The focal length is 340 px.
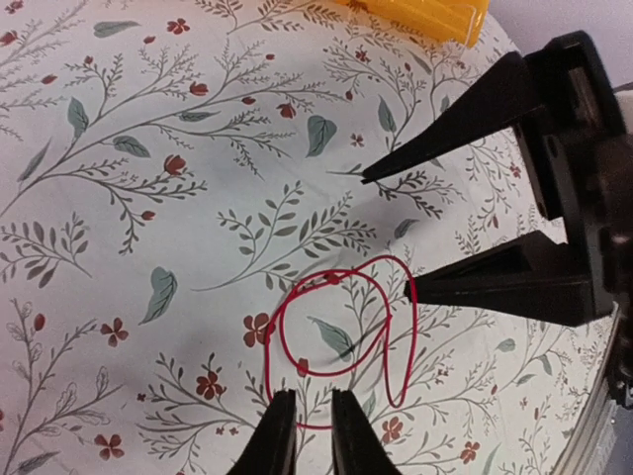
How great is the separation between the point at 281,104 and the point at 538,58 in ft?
0.489

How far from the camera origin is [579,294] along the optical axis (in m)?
0.094

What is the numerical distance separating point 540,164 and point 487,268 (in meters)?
0.055

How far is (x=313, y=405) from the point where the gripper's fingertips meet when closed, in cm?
6.9

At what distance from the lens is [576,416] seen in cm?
23.4

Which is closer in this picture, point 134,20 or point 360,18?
point 134,20

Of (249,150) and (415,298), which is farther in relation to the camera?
(249,150)

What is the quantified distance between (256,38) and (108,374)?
0.224 m

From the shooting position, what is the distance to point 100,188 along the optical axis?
14.4 centimetres

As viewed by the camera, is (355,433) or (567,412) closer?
(355,433)

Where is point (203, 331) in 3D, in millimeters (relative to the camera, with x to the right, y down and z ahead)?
(-51, 45, 146)

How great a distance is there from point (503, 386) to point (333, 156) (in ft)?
0.673

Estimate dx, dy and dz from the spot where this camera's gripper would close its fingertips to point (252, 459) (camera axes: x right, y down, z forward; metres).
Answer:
(-0.013, -0.005, -0.035)

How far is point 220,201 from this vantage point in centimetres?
16.7

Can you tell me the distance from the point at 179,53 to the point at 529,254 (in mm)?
224

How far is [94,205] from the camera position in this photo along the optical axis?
5.54 inches

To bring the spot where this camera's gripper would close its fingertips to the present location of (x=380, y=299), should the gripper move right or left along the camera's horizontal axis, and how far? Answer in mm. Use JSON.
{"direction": "right", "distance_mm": 37}

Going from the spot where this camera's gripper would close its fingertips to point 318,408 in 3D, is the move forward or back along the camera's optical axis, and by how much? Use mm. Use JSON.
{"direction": "forward", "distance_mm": 61}

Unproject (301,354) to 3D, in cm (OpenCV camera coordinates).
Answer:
(-0.6, 6.0, 16.0)

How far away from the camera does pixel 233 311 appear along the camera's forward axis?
0.505 feet

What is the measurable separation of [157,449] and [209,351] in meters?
0.055

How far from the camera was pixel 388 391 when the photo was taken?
171 mm

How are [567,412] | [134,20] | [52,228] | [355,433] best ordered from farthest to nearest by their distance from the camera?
[567,412]
[134,20]
[52,228]
[355,433]

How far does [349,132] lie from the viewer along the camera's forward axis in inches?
8.39

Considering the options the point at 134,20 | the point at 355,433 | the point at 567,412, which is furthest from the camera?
the point at 567,412

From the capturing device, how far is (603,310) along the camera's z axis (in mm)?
91

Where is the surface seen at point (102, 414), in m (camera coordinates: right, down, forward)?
(-0.095, 0.081, 0.116)
